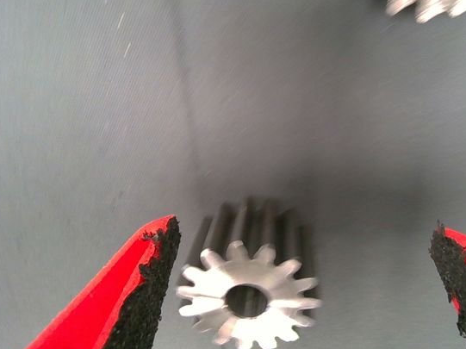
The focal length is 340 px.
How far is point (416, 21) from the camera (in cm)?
10.5
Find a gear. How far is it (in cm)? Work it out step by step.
Position in the image: (257, 272)
Endpoints: (178, 287), (319, 305)
Apparent size = sqrt((319 - 178)^2 + (305 - 287)^2) = 142 px
Actual size: about 4.9 cm
Distance = focal length * actual size / apparent size = 340 * 4.9 / 142 = 11.7 cm
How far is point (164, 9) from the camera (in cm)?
10.8
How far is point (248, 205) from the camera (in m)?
0.136
